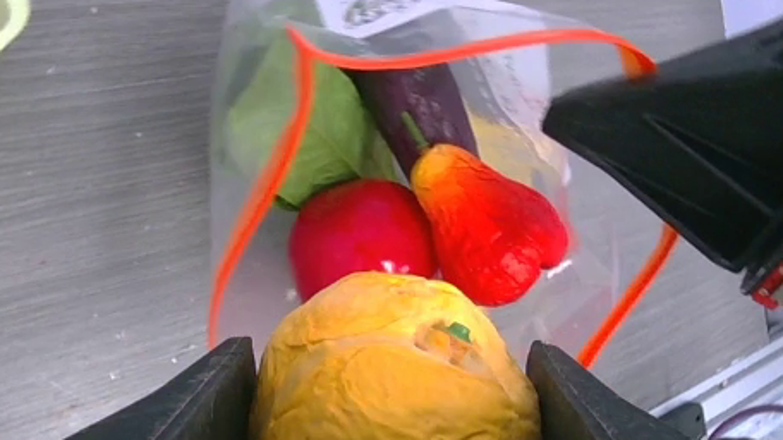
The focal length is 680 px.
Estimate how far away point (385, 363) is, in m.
0.117
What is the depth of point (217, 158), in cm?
39.7
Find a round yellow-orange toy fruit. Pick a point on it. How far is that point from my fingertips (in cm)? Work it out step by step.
Where the fingertips would meet: at (385, 356), depth ~ 14.9 cm
Round yellow-orange toy fruit: at (397, 415), depth ~ 11.3 cm
Ahead = object depth - fingertip depth = 11.3 - 14.9 = -3.6 cm
Right of the fingertips ~ 0.3 cm
Down from the fingertips ~ 0.6 cm
Straight-line distance = sqrt(ahead**2 + right**2 + down**2) = sqrt((-3.6)**2 + 0.3**2 + 0.6**2) = 3.7 cm
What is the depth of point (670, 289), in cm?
63.0
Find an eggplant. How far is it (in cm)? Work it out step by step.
Location: (416, 105)
Opposite edges: (378, 125), (461, 98)
Span in the image = sqrt((461 - 378)**2 + (125 - 98)**2) = 87 px
True span ~ 4.1 cm
Distance from the camera = focal length * true span / span in the image = 680 * 4.1 / 87 = 32.0 cm
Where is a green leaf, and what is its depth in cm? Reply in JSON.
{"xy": [344, 148], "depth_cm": 32.6}
